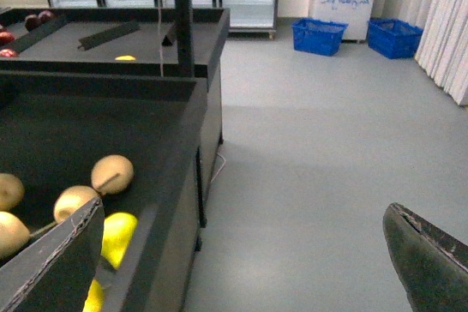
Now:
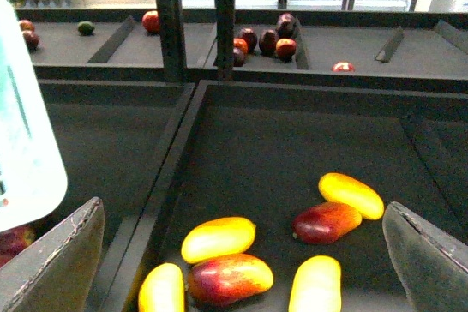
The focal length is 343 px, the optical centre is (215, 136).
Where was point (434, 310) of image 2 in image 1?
on the gripper
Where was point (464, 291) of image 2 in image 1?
on the gripper
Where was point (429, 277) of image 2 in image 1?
on the gripper
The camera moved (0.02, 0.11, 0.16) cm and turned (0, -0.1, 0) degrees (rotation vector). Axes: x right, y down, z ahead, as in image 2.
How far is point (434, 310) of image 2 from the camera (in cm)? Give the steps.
Same point in image 1: it moves with the camera, so can't triangulate
Depth by eye ≈ 8.1 cm
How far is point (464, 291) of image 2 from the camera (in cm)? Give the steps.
Same point in image 1: it moves with the camera, so can't triangulate
Depth by eye ≈ 7.2 cm
